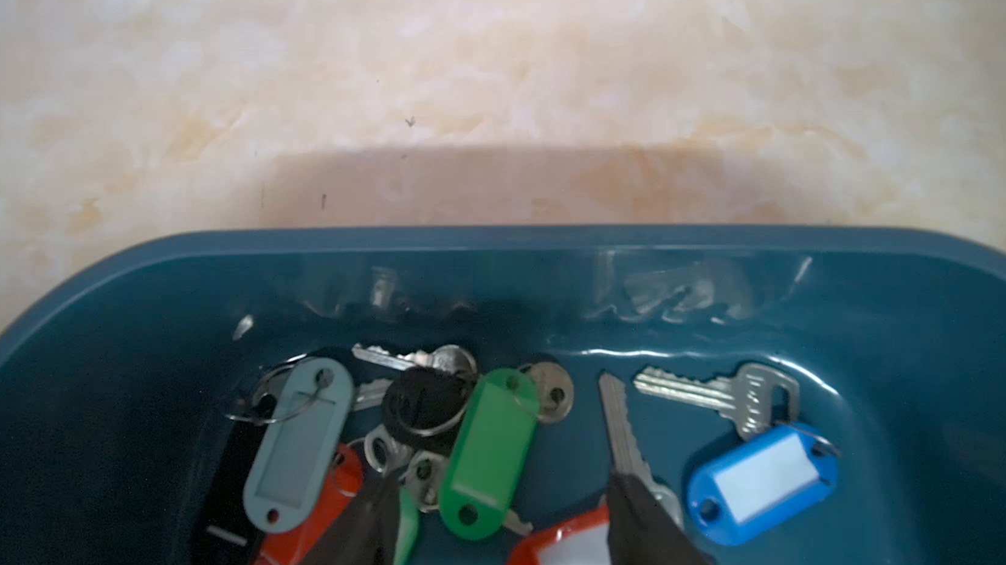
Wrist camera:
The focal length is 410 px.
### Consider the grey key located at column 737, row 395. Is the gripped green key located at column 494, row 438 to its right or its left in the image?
left

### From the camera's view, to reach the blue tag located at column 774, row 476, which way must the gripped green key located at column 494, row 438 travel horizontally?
right

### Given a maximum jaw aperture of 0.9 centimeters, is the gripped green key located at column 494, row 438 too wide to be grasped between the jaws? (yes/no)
yes

